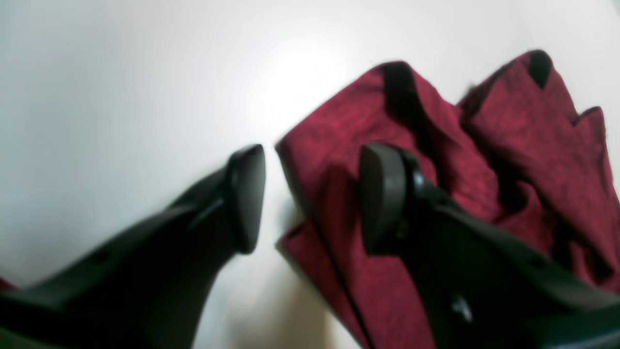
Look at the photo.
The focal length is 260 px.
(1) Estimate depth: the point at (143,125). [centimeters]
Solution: 10.3 centimeters
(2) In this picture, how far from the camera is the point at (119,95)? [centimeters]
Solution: 10.0 centimeters
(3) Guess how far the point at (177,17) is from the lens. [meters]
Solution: 0.108 meters
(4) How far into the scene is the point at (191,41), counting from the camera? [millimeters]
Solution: 110 millimeters
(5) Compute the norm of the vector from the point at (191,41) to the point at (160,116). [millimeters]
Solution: 35 millimeters
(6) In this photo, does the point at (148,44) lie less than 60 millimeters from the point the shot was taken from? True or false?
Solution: false
